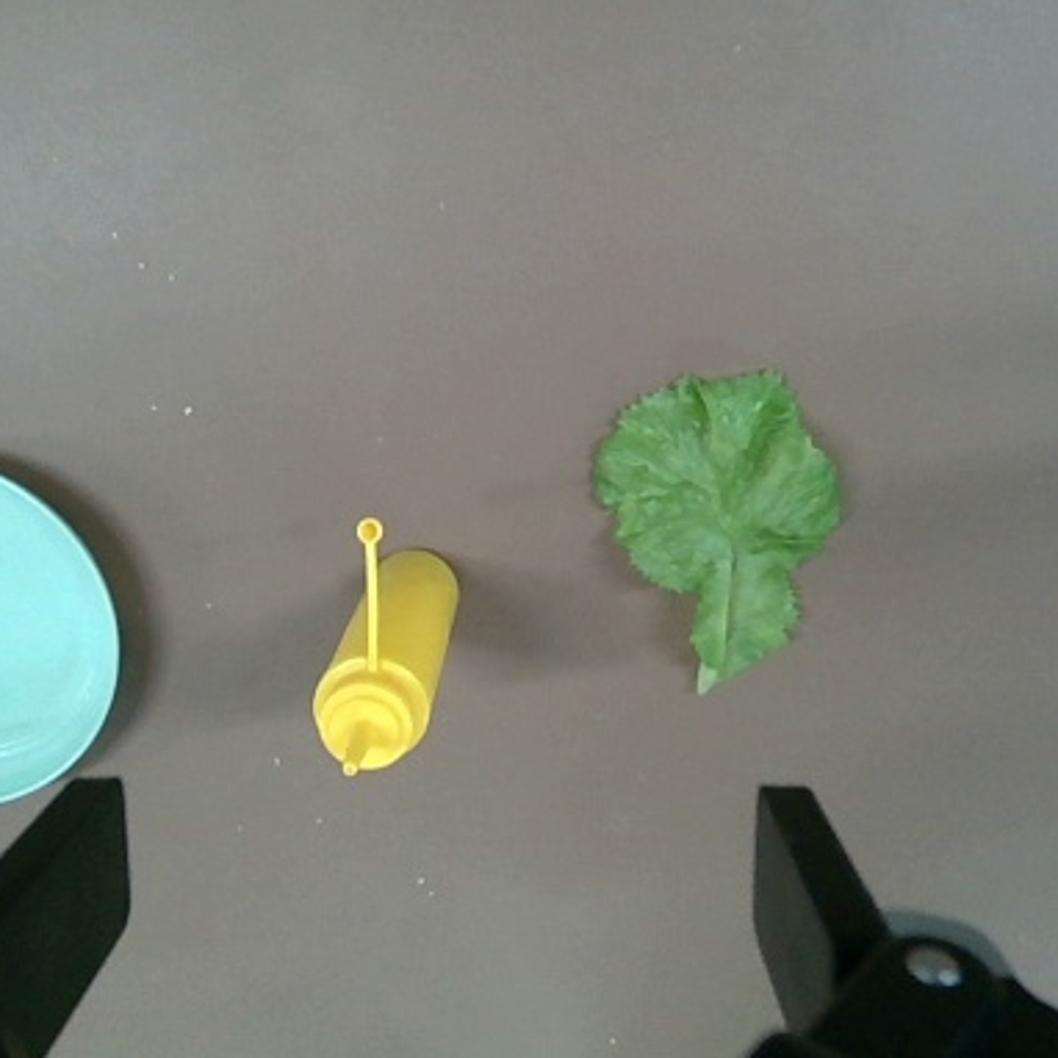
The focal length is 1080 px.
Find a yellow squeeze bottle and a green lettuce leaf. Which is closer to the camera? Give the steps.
Yellow squeeze bottle: at (378, 691), depth ≈ 28.8 cm
Green lettuce leaf: at (715, 483), depth ≈ 54.4 cm
Depths: 28.8 < 54.4
Answer: yellow squeeze bottle
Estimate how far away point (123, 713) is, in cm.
59.1
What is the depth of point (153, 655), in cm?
58.3
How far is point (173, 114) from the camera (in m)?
0.524
